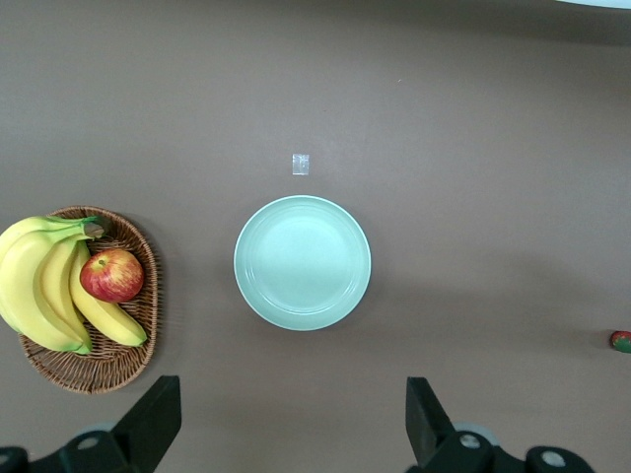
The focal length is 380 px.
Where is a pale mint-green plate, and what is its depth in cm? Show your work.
Position in the image: (303, 250)
Endpoints: (234, 262), (370, 262)
Size in the image = 370 - 234 = 136 px
True size ~ 19.7 cm
Distance from the camera = focal length * true size / size in the image = 380 * 19.7 / 136 = 55.0 cm
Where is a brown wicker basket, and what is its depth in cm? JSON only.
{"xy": [100, 371], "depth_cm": 58.0}
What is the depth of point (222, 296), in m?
0.58
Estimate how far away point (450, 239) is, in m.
0.57
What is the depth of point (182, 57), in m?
0.55
